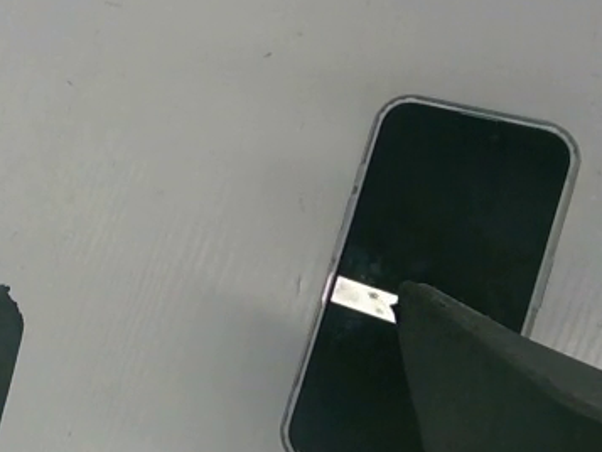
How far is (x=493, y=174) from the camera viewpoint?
0.254 meters

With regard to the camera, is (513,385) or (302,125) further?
(302,125)

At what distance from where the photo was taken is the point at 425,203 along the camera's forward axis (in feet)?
0.844

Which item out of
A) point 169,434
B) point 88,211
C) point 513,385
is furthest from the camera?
point 88,211

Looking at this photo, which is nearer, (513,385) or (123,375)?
(513,385)

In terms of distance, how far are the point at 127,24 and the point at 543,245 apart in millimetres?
206

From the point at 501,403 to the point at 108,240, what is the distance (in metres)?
0.224

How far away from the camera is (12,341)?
139 millimetres

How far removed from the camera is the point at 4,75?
0.316 meters

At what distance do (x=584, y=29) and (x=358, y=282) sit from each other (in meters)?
0.129

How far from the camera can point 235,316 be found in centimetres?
27.4

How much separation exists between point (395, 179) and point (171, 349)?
11.7 centimetres

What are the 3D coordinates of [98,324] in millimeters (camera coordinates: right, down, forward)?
(-91, 44, 286)

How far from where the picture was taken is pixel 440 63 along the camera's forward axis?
27.3 cm

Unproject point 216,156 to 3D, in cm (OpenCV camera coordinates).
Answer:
(-3.7, -3.1, 28.6)

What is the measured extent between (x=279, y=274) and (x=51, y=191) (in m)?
0.118

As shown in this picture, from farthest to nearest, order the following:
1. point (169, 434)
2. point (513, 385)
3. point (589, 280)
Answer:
point (169, 434) > point (589, 280) > point (513, 385)

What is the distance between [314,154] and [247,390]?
0.332ft

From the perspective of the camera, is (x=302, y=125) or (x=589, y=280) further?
(x=302, y=125)

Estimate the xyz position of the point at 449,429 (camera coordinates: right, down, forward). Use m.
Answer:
(0.026, 0.036, 0.121)

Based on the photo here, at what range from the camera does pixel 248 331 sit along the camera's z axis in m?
0.272

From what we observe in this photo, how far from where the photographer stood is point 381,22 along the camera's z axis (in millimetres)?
280

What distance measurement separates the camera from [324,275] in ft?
0.884
